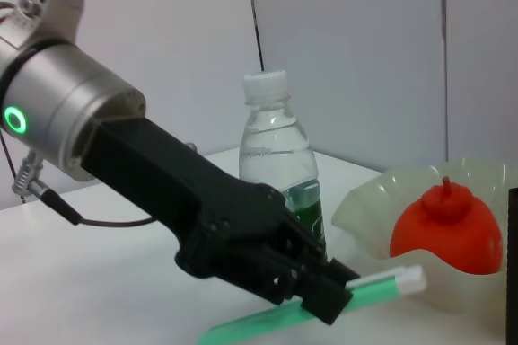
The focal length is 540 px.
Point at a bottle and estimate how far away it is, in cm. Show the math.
Position in the image: (278, 163)
Endpoints: (239, 168), (315, 160)
Apparent size = √((315 − 239)² + (168 − 160)²) = 76 px
True size ≈ 5.7 cm
Depth = focal length × true size ÷ apparent size = 540 × 5.7 ÷ 76 = 40.5 cm
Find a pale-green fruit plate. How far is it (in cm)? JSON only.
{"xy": [376, 207], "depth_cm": 49.3}
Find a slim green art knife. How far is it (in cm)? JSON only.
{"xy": [241, 328], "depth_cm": 32.8}
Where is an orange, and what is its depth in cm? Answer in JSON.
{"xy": [445, 230], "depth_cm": 41.5}
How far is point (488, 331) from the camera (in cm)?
37.3
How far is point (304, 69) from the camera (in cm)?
79.7
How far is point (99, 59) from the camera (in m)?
0.777
